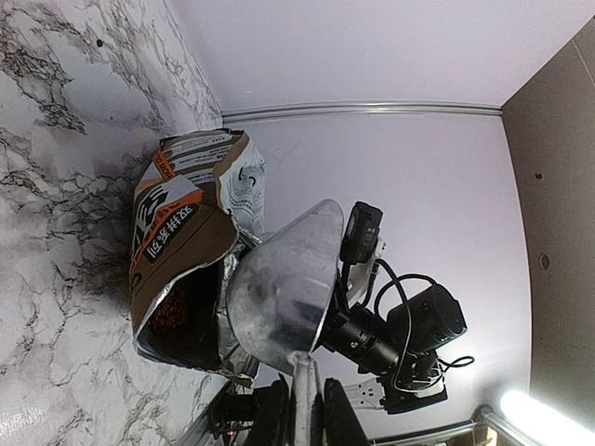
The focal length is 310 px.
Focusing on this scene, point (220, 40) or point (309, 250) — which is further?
point (220, 40)

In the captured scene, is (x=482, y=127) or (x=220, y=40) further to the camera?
(x=482, y=127)

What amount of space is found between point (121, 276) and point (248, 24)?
547 mm

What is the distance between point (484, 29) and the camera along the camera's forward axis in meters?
0.560

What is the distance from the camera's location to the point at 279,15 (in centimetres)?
53.9

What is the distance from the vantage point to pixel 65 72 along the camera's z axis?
208mm

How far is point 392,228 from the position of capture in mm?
878

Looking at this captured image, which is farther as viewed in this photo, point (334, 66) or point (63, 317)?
point (334, 66)

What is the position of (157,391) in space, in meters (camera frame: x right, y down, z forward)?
(-0.190, 0.212, 0.342)

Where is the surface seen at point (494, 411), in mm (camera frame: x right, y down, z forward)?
(580, 554, 723)

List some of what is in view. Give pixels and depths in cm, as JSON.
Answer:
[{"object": "metal scoop", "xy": [280, 289], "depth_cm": 11.0}, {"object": "brown-and-white dog-food bag", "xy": [181, 214], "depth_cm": 23.2}]

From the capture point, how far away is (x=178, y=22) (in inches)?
19.04

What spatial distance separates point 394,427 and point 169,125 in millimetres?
957

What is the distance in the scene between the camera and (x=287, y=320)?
0.106m

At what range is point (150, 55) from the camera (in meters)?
0.382

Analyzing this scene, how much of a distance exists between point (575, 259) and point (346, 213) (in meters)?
1.247

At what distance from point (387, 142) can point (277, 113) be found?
349mm

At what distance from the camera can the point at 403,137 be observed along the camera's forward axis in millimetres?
925
